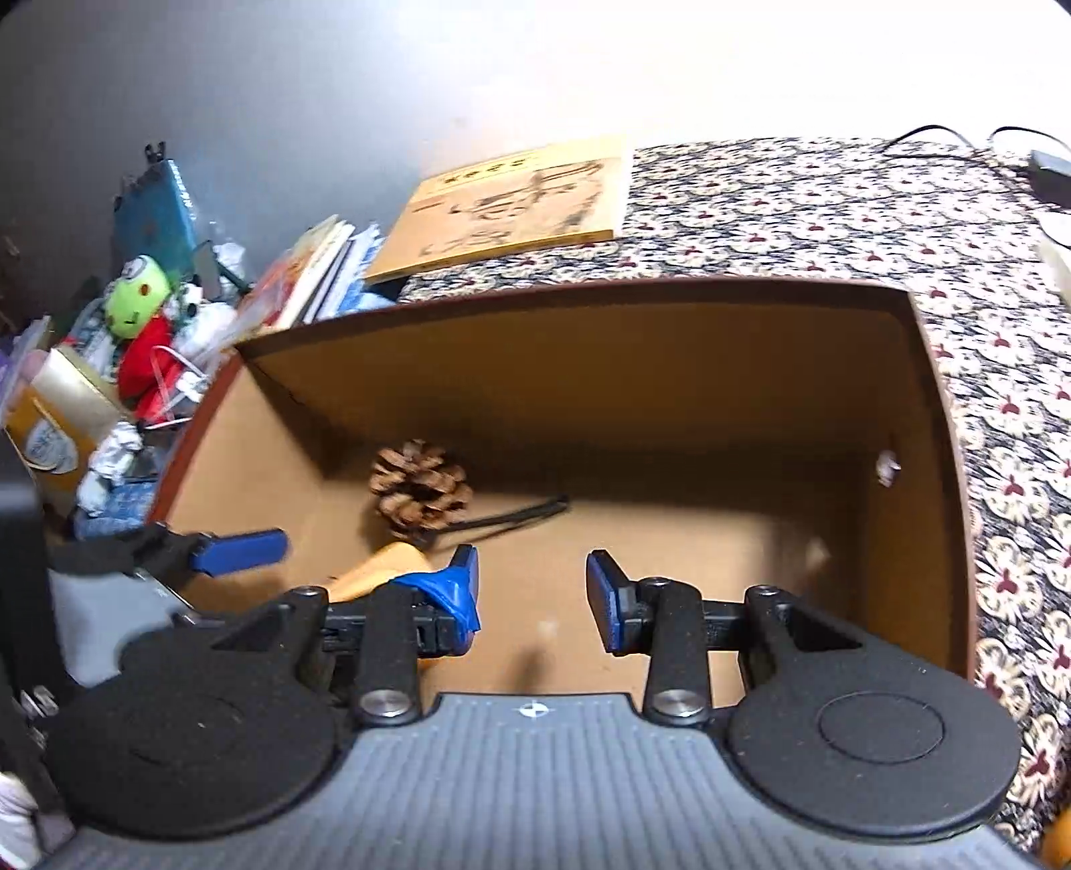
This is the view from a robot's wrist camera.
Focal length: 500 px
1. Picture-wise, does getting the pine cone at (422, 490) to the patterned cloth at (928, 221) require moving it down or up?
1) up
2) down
1
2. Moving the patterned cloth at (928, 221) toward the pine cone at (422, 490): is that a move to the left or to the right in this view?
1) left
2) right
1
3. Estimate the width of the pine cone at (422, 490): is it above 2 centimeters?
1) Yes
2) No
1
